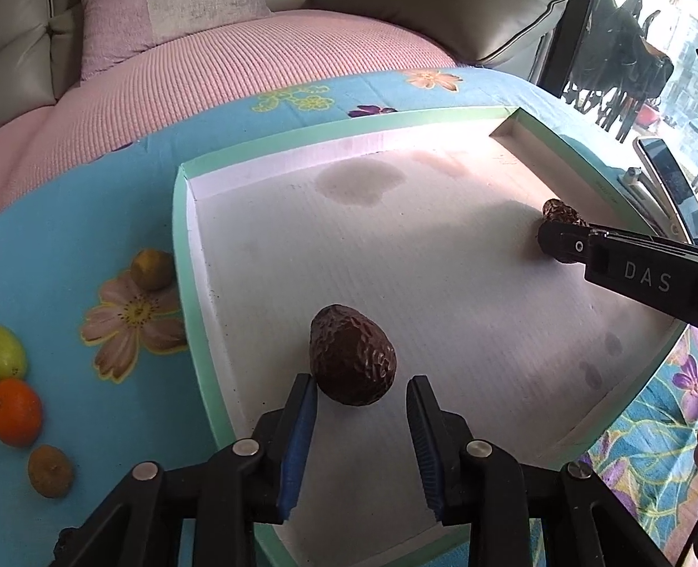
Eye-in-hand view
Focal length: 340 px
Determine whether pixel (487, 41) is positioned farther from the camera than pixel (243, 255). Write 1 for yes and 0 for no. 1
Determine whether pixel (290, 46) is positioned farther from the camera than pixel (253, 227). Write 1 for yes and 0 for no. 1
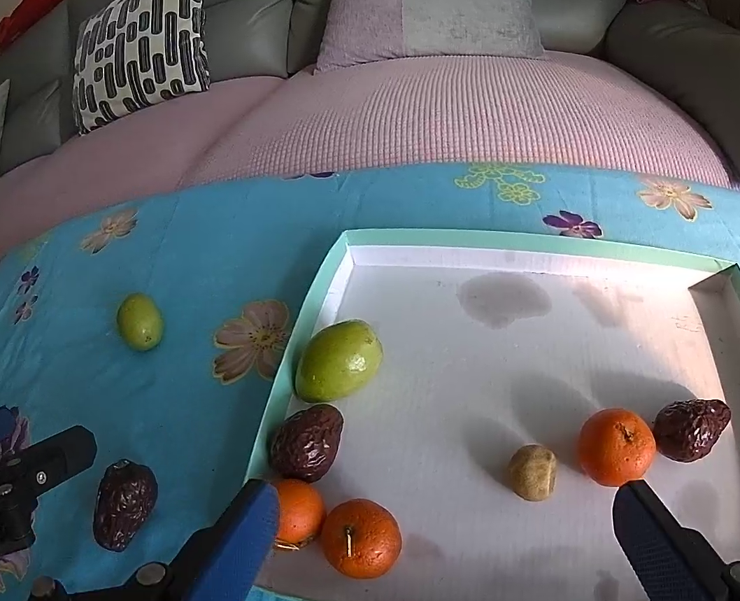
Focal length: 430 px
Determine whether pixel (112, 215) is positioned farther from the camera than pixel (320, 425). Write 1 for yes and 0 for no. 1
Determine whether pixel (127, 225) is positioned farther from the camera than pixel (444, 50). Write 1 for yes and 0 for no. 0
